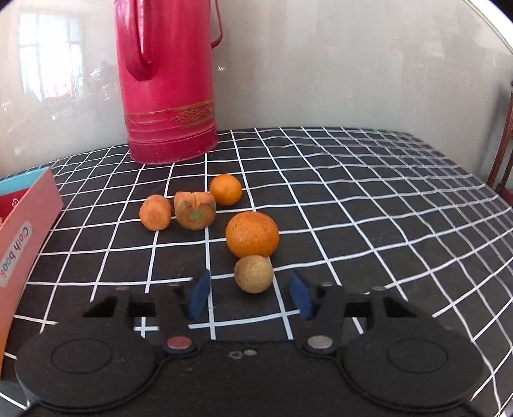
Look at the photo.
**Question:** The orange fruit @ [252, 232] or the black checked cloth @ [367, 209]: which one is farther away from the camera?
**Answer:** The black checked cloth.

